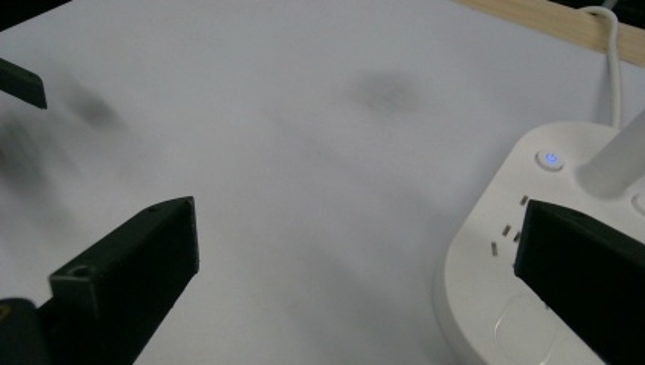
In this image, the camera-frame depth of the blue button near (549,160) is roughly 20cm.
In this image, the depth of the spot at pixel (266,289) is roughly 21cm.
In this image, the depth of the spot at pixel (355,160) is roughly 25cm.
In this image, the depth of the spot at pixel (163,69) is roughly 34cm.
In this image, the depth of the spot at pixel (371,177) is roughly 25cm.
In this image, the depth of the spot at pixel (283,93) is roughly 30cm.
